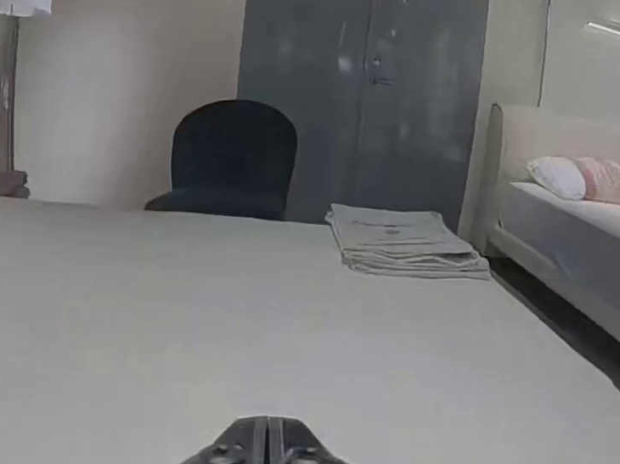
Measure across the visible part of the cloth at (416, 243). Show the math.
Actual size ~ 29.0 cm
Edge pixels: (336, 237), (471, 248)
Size in pixels = sqrt((471 - 336)**2 + (248 - 237)**2) = 135 px
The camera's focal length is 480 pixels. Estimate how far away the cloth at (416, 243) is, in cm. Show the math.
Depth = focal length * actual size / size in pixels = 480 * 29.0 / 135 = 103.1 cm
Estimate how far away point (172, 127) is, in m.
2.640
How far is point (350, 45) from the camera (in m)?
2.611
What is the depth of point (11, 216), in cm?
102.5
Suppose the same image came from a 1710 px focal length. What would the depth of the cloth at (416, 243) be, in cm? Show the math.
Depth = focal length * actual size / size in pixels = 1710 * 29.0 / 135 = 367.3 cm
